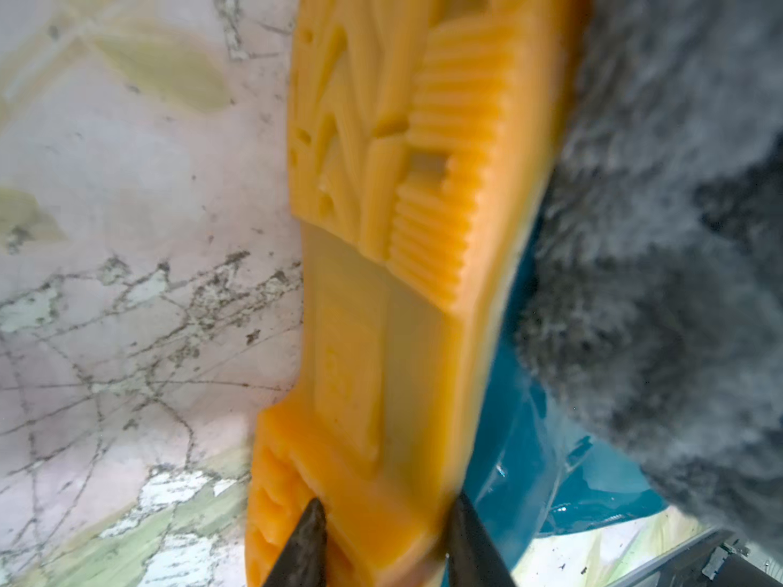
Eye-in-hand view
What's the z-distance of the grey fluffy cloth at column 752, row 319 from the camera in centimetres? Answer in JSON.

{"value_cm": 5.1}

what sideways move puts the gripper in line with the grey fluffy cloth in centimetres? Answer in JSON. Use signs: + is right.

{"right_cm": 5.2}

